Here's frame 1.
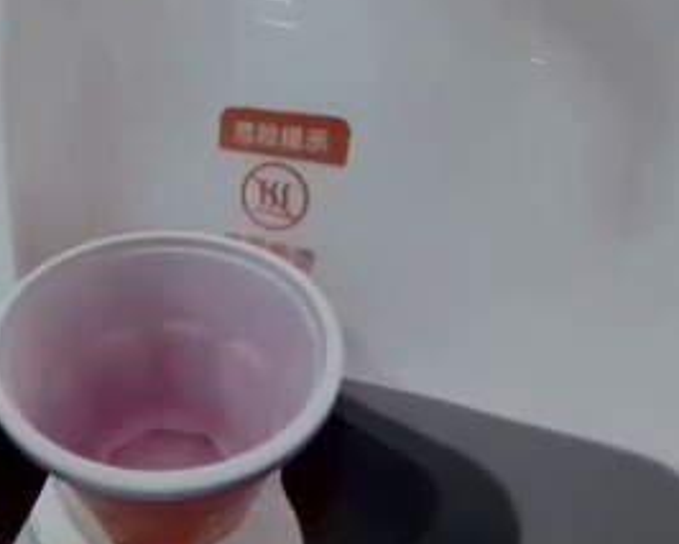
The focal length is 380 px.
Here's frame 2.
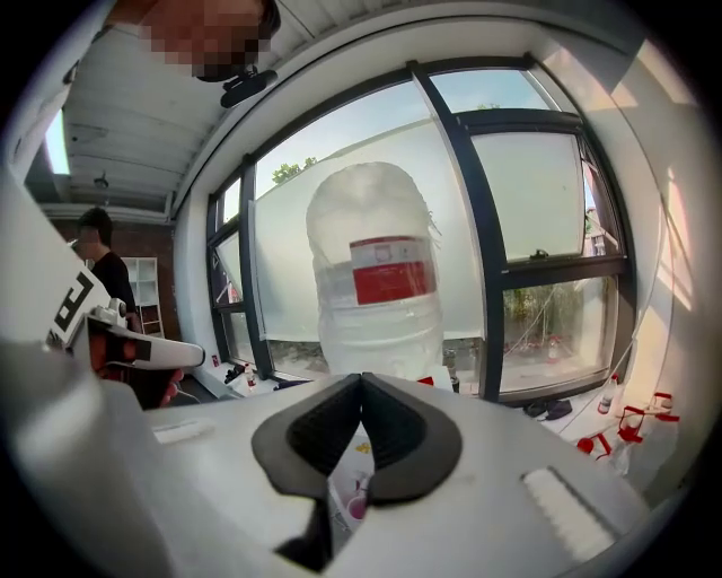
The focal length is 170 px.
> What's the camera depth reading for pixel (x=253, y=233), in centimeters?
Approximately 134.7 cm.
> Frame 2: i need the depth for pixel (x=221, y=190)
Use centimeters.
Approximately 162.7 cm.
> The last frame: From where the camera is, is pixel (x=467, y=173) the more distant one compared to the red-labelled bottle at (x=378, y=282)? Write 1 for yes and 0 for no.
1
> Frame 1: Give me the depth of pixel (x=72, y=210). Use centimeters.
Approximately 9.4 cm.
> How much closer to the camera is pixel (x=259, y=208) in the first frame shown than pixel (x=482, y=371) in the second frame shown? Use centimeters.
58.3 cm.
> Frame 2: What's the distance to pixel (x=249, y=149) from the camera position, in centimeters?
Approximately 123.0 cm.
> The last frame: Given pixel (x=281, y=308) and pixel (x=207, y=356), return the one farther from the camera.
Pixel (x=207, y=356).
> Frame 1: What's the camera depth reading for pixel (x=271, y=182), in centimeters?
Approximately 9.8 cm.
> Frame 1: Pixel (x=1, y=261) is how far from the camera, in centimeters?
Approximately 9.0 cm.
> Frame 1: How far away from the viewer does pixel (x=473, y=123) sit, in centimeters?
Approximately 8.8 cm.
